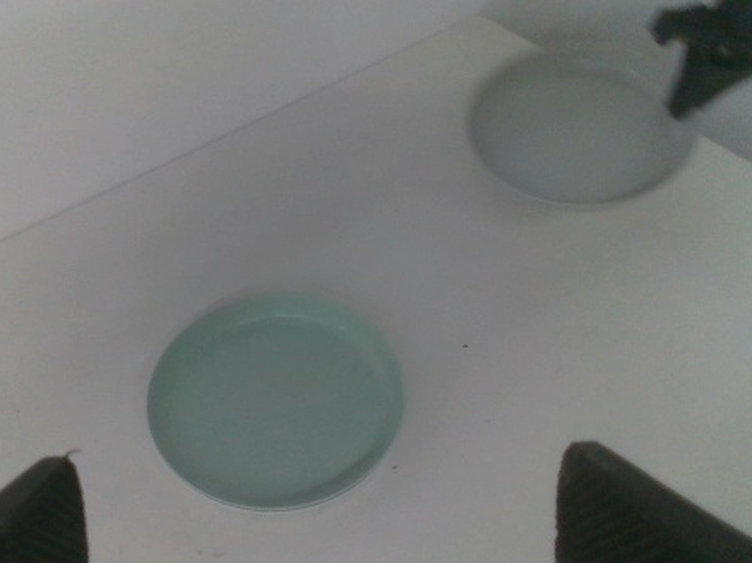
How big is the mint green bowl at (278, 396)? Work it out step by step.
True span: about 18.6 cm
Edges: (148, 402), (403, 402)
Span in the image = 403 - 148 = 255 px
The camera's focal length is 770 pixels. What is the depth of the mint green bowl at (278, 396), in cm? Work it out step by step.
Distance = focal length * true span / span in the image = 770 * 18.6 / 255 = 56.2 cm
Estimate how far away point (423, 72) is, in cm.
82.4
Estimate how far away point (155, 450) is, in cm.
55.2
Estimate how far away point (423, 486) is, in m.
0.528
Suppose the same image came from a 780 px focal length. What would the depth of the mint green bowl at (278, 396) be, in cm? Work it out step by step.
Distance = focal length * true span / span in the image = 780 * 18.6 / 255 = 56.9 cm
